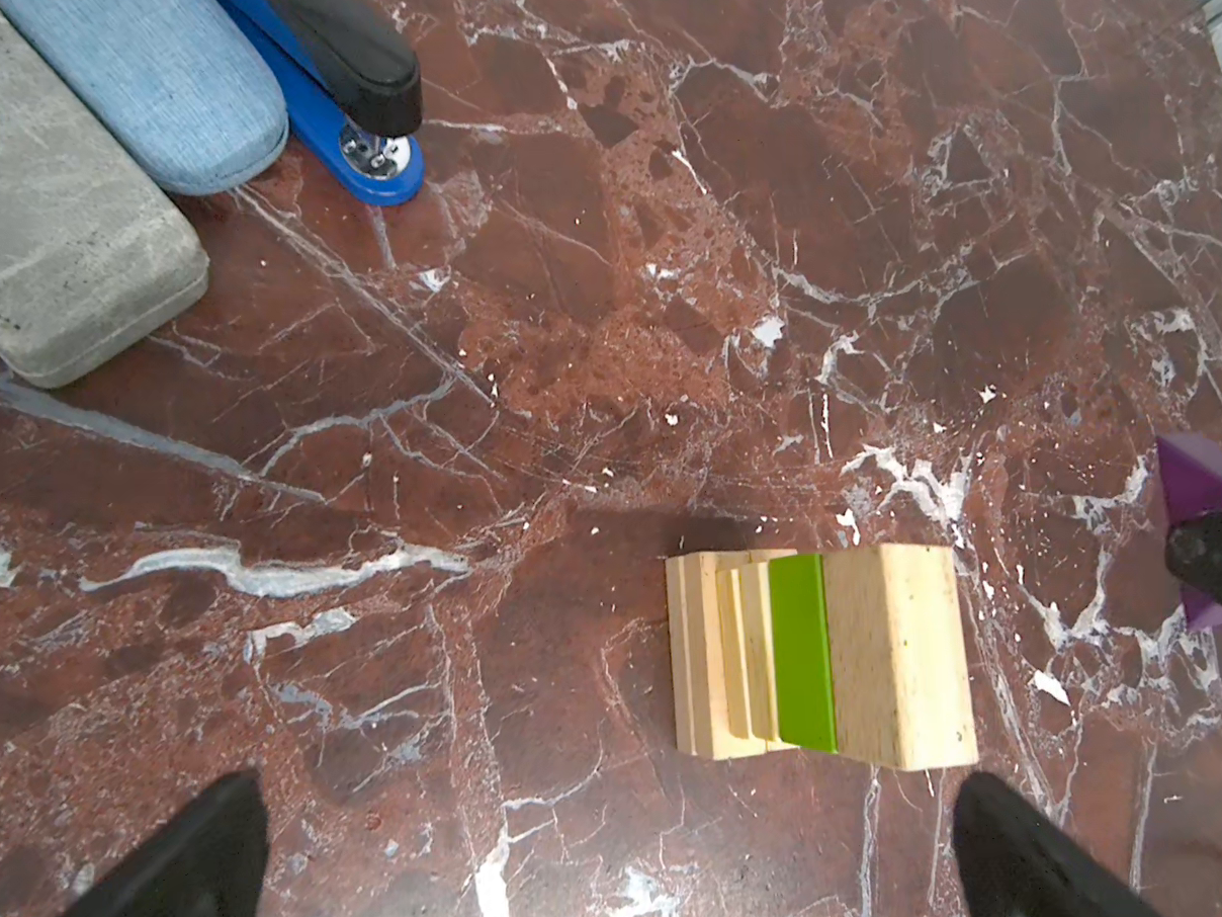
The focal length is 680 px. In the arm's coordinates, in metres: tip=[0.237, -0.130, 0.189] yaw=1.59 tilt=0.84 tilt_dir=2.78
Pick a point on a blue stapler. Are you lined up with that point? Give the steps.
Blue stapler: at (340, 61)
Going straight down, the gripper lands at: (418, 719)
Error right in the image: about -0.052 m
Error up in the image: about 0.210 m
Image right, in the arm's axes = (cos(yaw), sin(yaw)) = (cos(1.59), sin(1.59)) = (-0.019, 1.000)
Image up, in the arm's axes = (-sin(yaw), cos(yaw)) = (-1.000, -0.019)
Move = error right * image right + error up * image up = -0.052 * (-0.019, 1.000) + 0.210 * (-1.000, -0.019) = (-0.209, -0.056) m
Target = tip + move = (0.237, -0.130) + (-0.209, -0.056) = (0.028, -0.186) m
Length of the move = sqrt((-0.209)^2 + (-0.056)^2) = 0.216 m
Lined up (within 0.02 m)? 0.216 >= 0.02, so no
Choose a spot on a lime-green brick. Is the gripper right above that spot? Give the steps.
Lime-green brick: at (805, 697)
Going straight down, the gripper lands at: (418, 719)
Error right in the image: about 0.117 m
Error up in the image: about 0.007 m
Image right, in the arm's axes = (cos(yaw), sin(yaw)) = (cos(1.59), sin(1.59)) = (-0.019, 1.000)
Image up, in the arm's axes = (-sin(yaw), cos(yaw)) = (-1.000, -0.019)
Move = error right * image right + error up * image up = 0.117 * (-0.019, 1.000) + 0.007 * (-1.000, -0.019) = (-0.009, 0.117) m
Target = tip + move = (0.237, -0.130) + (-0.009, 0.117) = (0.228, -0.013) m
Length of the move = sqrt((-0.009)^2 + 0.117^2) = 0.117 m
Lined up (within 0.02 m)? 0.117 >= 0.02, so no
